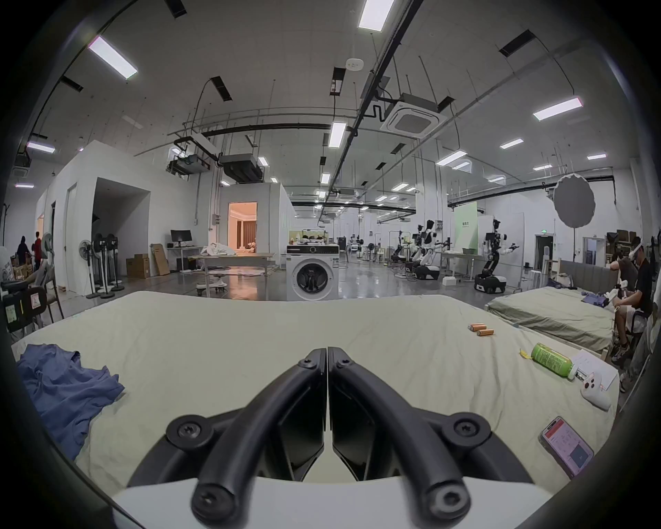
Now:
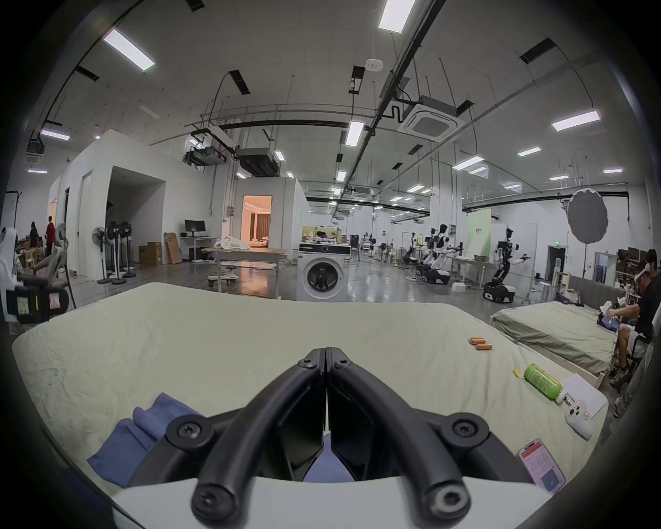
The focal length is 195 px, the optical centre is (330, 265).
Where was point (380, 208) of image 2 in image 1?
[366, 209]
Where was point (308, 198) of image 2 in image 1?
[293, 203]
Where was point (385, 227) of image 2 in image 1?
[372, 227]
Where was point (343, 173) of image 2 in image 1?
[327, 175]
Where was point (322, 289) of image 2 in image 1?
[312, 291]
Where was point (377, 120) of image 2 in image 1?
[359, 120]
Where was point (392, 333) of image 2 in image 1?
[390, 326]
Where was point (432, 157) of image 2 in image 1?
[415, 155]
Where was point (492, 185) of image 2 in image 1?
[476, 179]
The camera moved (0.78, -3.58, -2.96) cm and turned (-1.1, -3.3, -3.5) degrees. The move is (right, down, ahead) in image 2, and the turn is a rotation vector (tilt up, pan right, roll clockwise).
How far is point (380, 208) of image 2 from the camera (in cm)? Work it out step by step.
In image 1: (366, 209)
Lens distortion: small
With the camera's turn undone = (366, 209) rotated by (1.1, 3.3, 3.5) degrees = (382, 207)
Disparity in x = 382 − 380 = 2 px, too small to triangulate
Depth ≈ 823.5 cm
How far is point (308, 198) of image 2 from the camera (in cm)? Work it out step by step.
In image 1: (293, 203)
Lens distortion: small
With the camera's turn undone = (293, 203) rotated by (1.1, 3.3, 3.5) degrees = (308, 198)
Disparity in x = 308 − 308 = 0 px, too small to triangulate
Depth ≈ 835.1 cm
